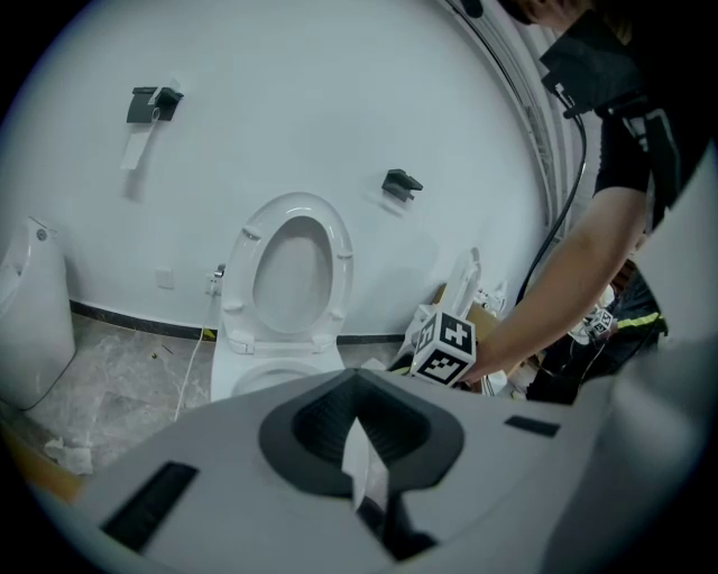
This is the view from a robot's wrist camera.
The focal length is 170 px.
Please compute the straight-line distance between the surface at column 304, row 345 and the surface at column 438, row 187. Report lengths in millimeters. Return JSON.
=> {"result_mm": 1119}
Which of the surface at column 438, row 187 and the surface at column 304, row 345 is at the greater distance from the camera? Return JSON.
=> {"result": "surface at column 438, row 187"}
what is distance between the surface at column 245, row 219 and the surface at column 200, row 298
Report lengths in millimeters. Return JSON.
=> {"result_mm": 445}
How far is the surface at column 390, row 223 from the surface at column 370, row 284, in millimeters? Return JSON.
=> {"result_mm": 382}
What's the range from the camera to the surface at column 390, row 223, in millimeters? Return JSON.
=> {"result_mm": 899}
Need the farther of the surface at column 370, row 284 and the surface at column 200, row 298 from the camera. Return JSON.
=> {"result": "surface at column 370, row 284"}
How much distance separates the camera from the surface at column 245, row 219, in millimeters? Return JSON.
=> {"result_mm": 589}
